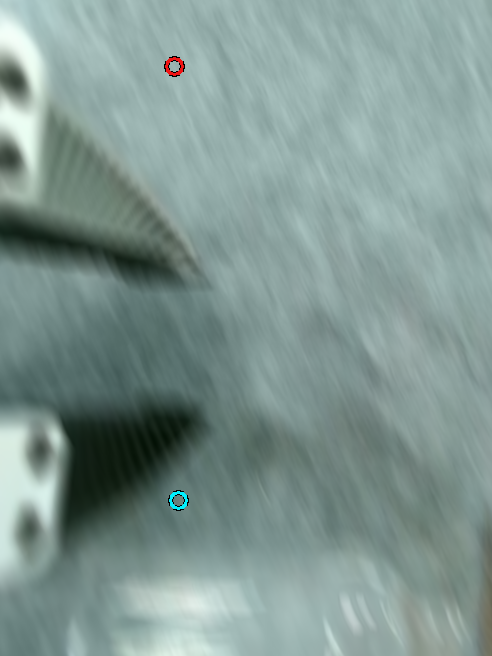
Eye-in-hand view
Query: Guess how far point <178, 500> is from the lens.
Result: 138 mm
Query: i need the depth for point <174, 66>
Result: 154 mm
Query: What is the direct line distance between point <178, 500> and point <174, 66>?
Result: 139 mm
